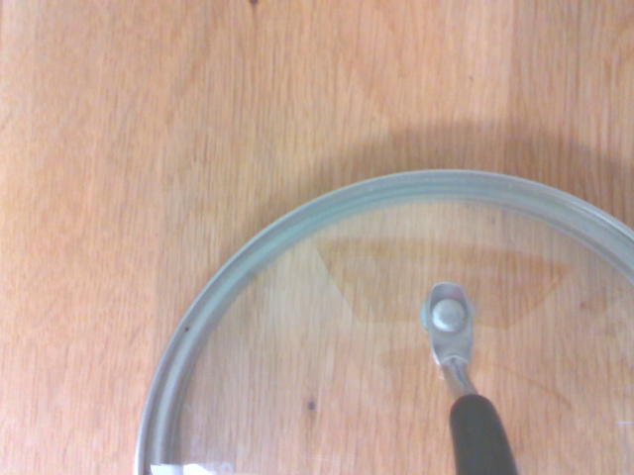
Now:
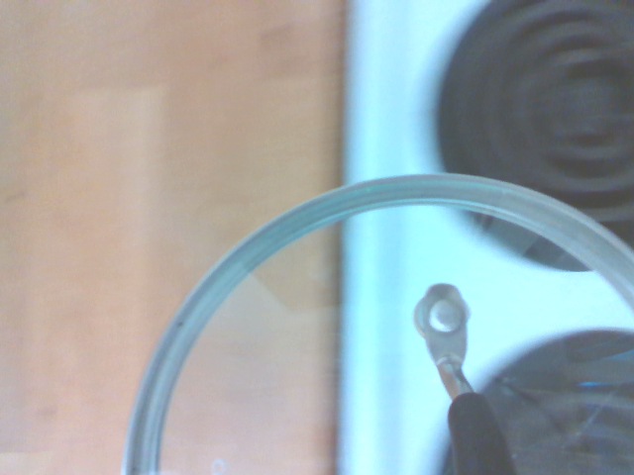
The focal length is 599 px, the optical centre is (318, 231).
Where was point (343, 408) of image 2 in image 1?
out of view
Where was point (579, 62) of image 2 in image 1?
out of view
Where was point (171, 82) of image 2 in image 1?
out of view
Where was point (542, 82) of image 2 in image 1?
out of view
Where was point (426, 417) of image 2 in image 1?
out of view
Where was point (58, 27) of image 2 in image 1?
out of view
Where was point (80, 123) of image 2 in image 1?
out of view
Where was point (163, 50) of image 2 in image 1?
out of view
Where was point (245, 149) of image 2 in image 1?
out of view
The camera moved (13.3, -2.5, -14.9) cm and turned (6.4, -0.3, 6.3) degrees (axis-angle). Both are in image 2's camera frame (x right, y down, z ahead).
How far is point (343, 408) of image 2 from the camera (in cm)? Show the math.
Match in image 1: out of view, so can't triangulate
Depth ≈ 32.4 cm
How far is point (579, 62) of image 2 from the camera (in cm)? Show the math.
Match in image 1: out of view, so can't triangulate
Depth ≈ 33.6 cm
